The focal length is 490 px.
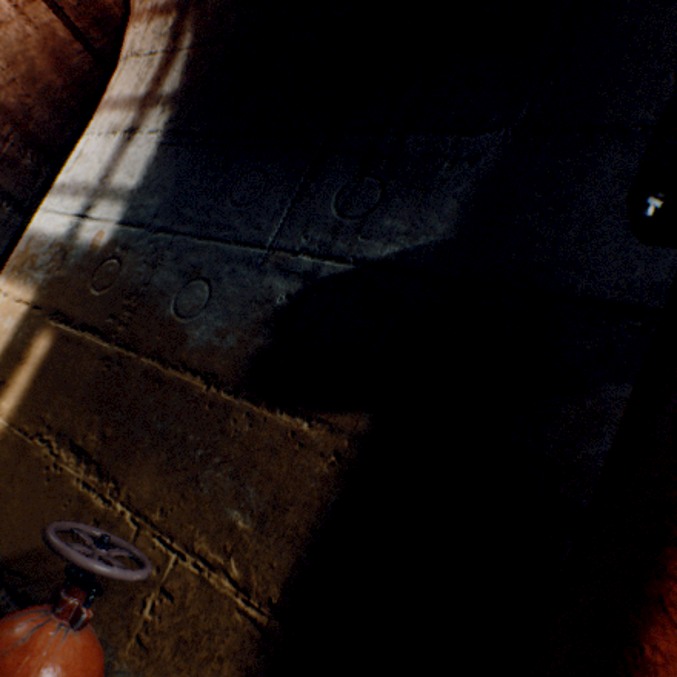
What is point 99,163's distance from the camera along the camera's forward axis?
65.7 inches

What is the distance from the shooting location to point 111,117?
69.7 inches

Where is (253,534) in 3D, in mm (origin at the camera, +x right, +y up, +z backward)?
(-159, -360, -855)

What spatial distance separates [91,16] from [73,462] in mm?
2988

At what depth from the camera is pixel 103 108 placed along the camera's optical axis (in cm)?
183

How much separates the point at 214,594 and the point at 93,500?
40cm

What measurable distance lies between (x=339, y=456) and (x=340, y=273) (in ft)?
1.27

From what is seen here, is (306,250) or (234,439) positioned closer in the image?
(234,439)

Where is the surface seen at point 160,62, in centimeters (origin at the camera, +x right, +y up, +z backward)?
(-63, 95, -176)

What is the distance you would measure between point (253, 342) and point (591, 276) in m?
0.63

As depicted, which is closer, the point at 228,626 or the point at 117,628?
the point at 228,626

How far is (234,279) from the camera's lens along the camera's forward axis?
116 cm

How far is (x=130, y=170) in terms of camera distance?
1567 millimetres

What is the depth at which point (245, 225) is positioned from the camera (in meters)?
1.23

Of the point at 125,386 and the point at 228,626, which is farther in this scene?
the point at 125,386

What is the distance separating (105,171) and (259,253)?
83cm

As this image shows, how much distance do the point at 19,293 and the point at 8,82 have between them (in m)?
2.34

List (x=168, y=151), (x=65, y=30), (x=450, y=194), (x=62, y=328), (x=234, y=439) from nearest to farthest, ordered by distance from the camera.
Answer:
(x=234, y=439) → (x=450, y=194) → (x=62, y=328) → (x=168, y=151) → (x=65, y=30)

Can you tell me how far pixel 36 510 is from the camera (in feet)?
3.56

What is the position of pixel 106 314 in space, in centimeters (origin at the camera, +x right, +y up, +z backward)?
(-64, 6, -130)

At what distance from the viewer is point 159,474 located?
3.26 ft

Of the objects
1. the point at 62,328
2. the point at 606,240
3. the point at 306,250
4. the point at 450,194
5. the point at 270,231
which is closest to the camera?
the point at 606,240

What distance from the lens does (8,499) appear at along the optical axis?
114 centimetres
